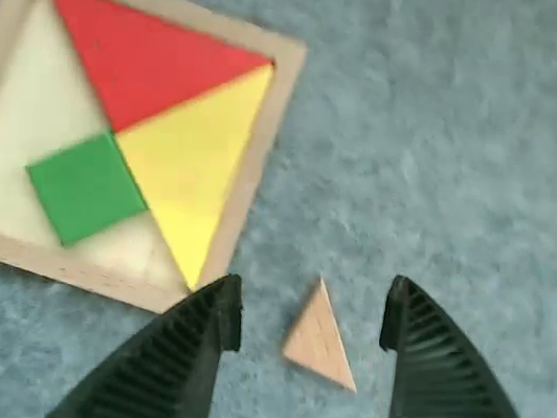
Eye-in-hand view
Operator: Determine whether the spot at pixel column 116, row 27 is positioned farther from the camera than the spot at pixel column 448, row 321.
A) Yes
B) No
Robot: A
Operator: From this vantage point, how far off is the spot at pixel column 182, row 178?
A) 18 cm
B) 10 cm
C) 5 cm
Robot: A
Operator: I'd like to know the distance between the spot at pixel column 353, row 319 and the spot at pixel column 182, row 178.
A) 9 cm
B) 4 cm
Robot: A
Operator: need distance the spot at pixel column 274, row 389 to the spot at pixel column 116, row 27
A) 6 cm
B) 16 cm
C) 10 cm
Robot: B
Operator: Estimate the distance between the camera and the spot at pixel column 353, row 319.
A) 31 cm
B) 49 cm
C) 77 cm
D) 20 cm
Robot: D
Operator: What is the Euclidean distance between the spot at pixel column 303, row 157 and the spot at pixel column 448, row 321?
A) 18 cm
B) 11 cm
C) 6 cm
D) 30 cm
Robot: B
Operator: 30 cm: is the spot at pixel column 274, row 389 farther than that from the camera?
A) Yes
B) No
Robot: B
